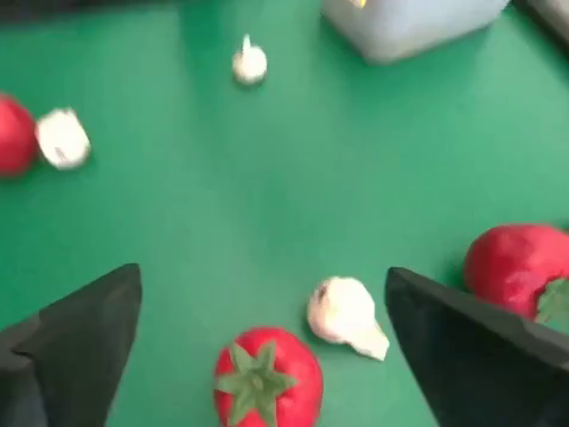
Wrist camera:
Should the operator aim the camera further right or left to push the red tomato at pixel (x=528, y=260) out of the frame sooner?
=> Left.
If a caption for this image read 'the red fruit at pixel (x=269, y=381) is on the right, the red tomato at pixel (x=528, y=260) is on the left', would the caption contain an error?
=> Yes.
